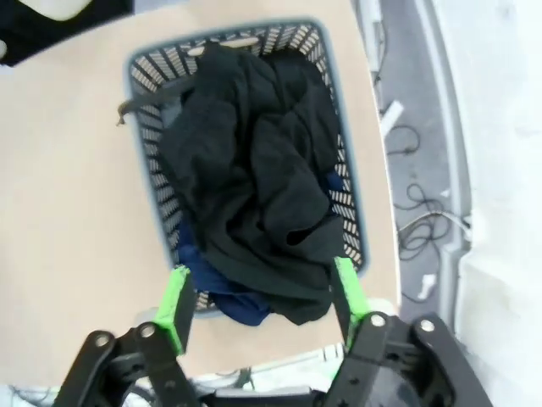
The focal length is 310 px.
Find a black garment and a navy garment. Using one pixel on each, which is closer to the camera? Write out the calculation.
Black garment: pixel (221, 139), depth ≈ 27.3 cm
Navy garment: pixel (246, 305), depth ≈ 32.5 cm
Comparison: 27.3 < 32.5
Closer to the camera: black garment
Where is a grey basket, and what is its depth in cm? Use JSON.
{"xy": [158, 65], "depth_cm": 32.5}
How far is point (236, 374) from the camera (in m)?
0.651
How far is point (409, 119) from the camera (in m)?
1.411
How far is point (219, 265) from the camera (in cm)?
27.9
